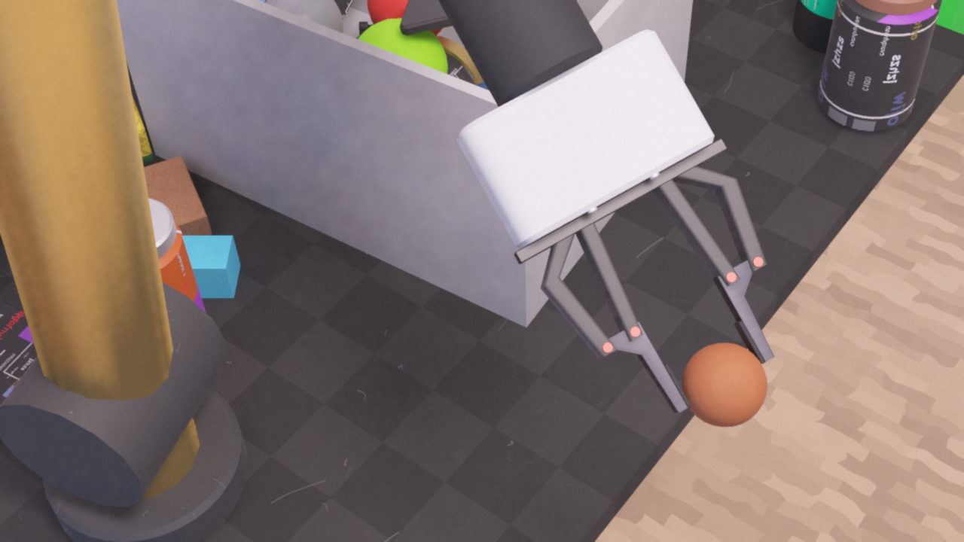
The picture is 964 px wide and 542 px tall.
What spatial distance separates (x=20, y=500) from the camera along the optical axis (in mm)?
931

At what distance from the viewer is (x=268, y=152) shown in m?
1.052

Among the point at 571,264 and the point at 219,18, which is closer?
the point at 219,18

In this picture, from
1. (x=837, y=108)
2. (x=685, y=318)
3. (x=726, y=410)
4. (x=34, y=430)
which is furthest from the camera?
(x=837, y=108)

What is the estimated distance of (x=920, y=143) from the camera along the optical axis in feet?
7.691

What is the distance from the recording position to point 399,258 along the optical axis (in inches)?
41.36

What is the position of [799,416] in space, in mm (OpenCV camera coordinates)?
(475, 218, 1972)

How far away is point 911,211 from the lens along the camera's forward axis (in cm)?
223.6

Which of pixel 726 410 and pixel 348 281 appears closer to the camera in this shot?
pixel 726 410

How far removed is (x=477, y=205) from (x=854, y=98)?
1.233ft

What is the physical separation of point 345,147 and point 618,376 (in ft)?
0.874

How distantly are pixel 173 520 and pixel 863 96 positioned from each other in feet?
2.151

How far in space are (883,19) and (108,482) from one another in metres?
0.685

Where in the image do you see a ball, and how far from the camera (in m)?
[724,385], 0.604 m

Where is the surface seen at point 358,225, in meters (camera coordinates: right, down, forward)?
(-0.098, -0.036, 1.051)

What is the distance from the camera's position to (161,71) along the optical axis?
1.059 metres

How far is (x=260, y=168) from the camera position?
3.529 ft

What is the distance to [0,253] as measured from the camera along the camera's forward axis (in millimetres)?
1088
